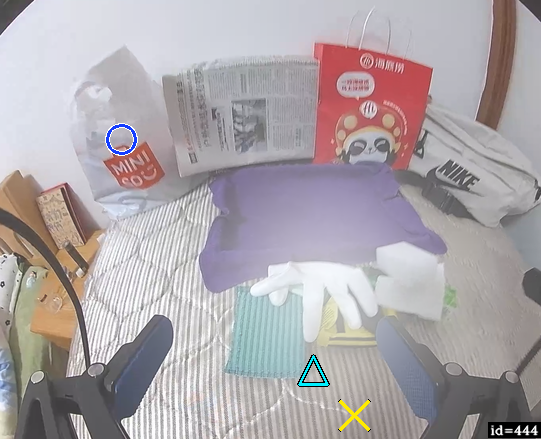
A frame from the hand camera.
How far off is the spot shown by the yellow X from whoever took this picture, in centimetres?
Approximately 19.1 centimeters
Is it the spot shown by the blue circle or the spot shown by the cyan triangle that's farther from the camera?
The spot shown by the blue circle
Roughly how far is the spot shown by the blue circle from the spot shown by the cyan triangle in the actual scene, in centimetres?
Approximately 40.6 centimeters
